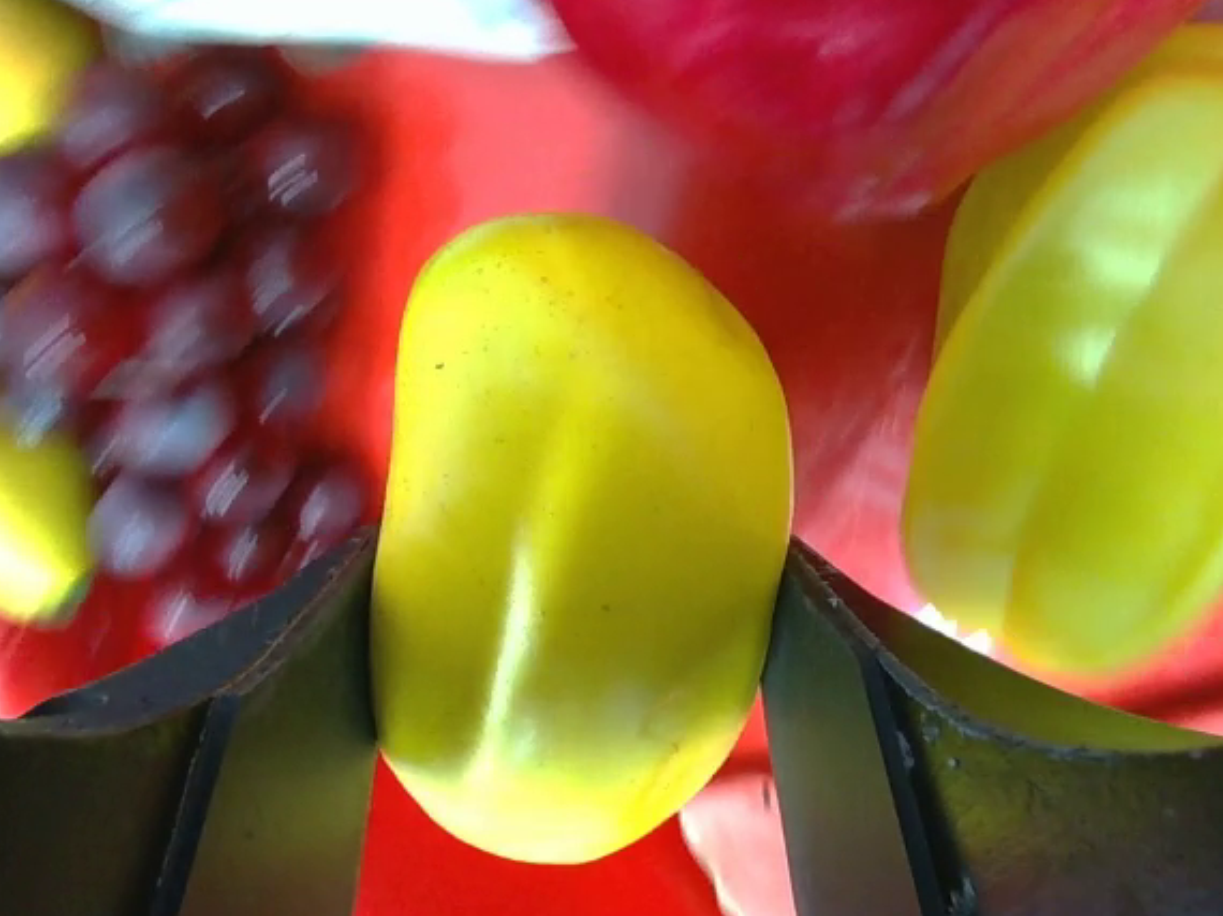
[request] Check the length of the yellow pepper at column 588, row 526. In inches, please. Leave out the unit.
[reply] 3.6
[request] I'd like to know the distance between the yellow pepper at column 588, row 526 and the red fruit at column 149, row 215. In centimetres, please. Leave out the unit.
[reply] 9.6
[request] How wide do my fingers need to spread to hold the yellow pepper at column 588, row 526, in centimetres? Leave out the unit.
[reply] 5.5
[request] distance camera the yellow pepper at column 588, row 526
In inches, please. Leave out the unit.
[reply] 4.1
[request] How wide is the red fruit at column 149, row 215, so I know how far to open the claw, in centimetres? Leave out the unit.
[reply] 2.5
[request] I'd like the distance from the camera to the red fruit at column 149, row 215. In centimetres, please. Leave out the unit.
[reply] 14.1
